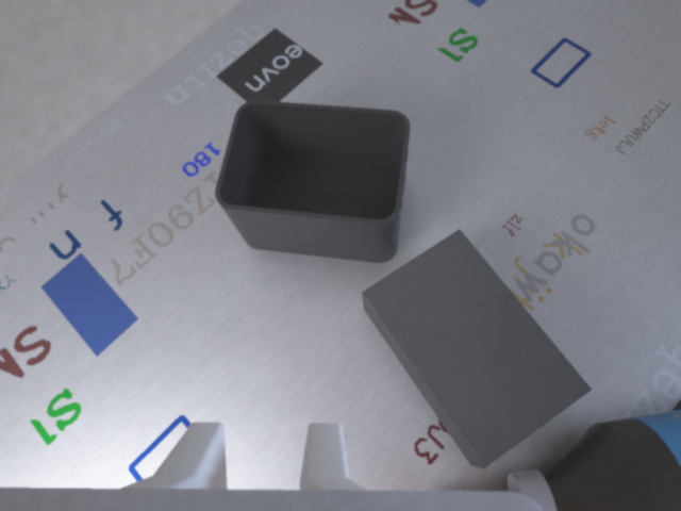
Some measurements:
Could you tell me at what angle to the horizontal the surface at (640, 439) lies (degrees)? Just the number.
47
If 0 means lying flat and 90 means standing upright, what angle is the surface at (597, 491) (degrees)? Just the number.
34
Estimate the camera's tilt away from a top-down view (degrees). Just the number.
21
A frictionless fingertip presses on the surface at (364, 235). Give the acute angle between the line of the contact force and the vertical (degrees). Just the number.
90
